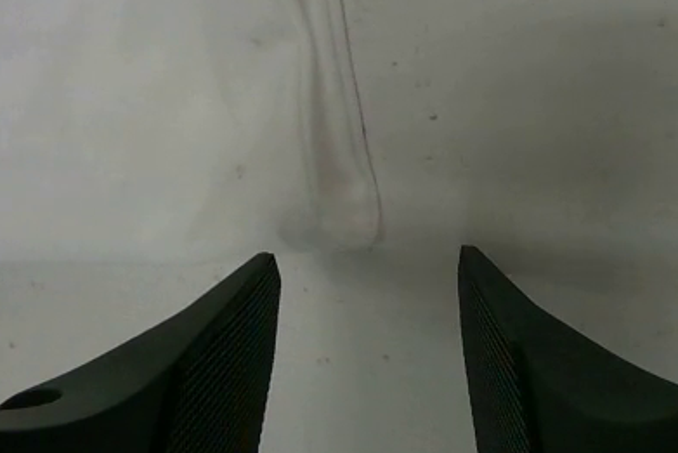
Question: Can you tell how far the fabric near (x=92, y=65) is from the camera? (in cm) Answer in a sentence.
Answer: The range from the camera to the fabric near (x=92, y=65) is 20.4 centimetres.

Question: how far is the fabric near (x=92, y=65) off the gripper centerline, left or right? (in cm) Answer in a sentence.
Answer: The left/right gap between the gripper fingers and the fabric near (x=92, y=65) measures 8.4 centimetres to the left.

